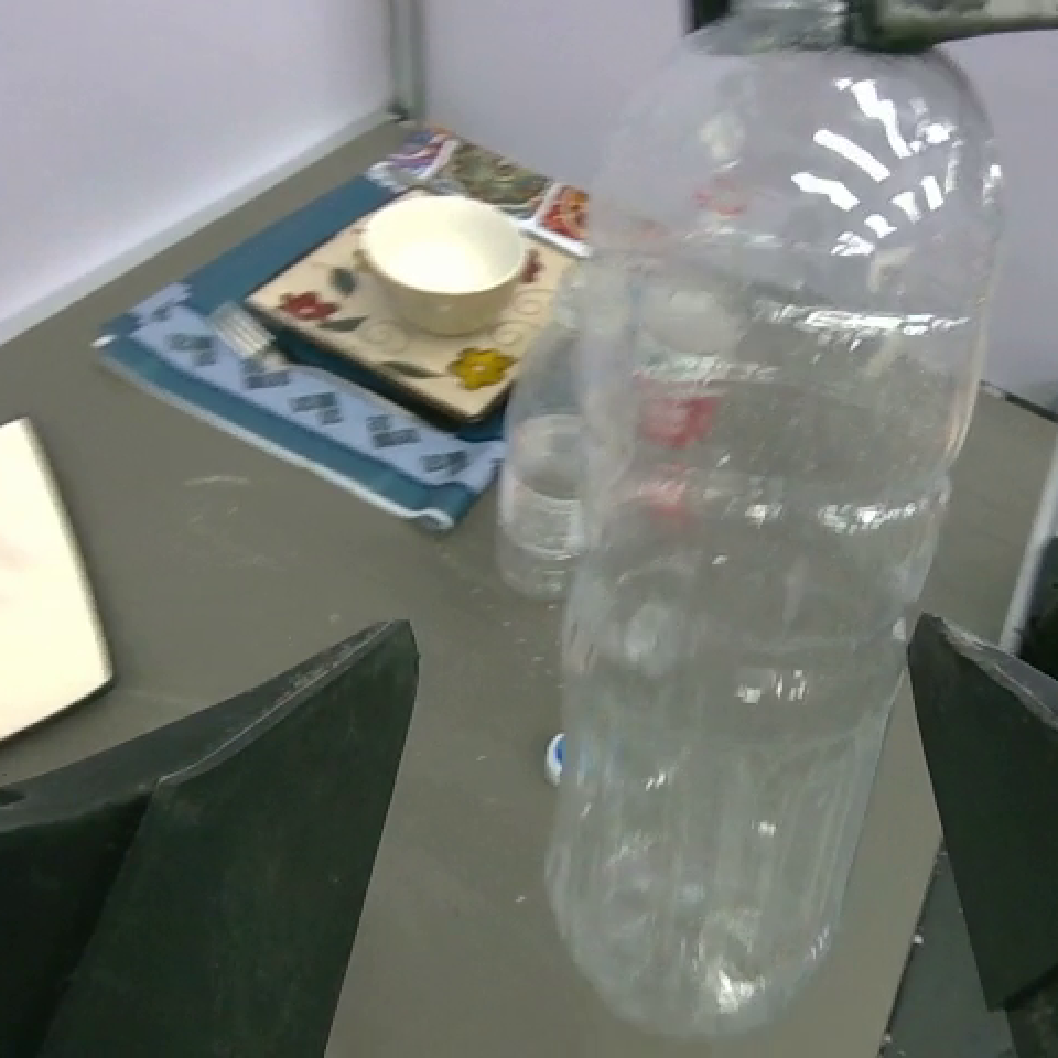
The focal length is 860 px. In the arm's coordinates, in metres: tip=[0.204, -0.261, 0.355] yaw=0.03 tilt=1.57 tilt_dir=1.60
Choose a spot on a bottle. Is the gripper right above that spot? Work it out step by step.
Bottle: pixel (796, 219)
Spot straight below the gripper: (658, 641)
Gap right in the picture ≈ 0.008 m
Gap up in the picture ≈ 0.018 m
Picture right, in the arm's axes = (cos(yaw), sin(yaw)) = (cos(0.03), sin(0.03)) = (1.000, 0.030)
Picture up, in the arm's axes = (-sin(yaw), cos(yaw)) = (-0.030, 1.000)
Move = gap right × picture right + gap up × picture up = 0.008 × (1.000, 0.030) + 0.018 × (-0.030, 1.000) = (0.007, 0.018) m
New position = tip + move = (0.204, -0.261) + (0.007, 0.018) = (0.211, -0.243) m
Distance to move = √(0.007² + 0.018²) = 0.019 m
Lined up (within 0.02 m)? 0.019 < 0.02, so yes
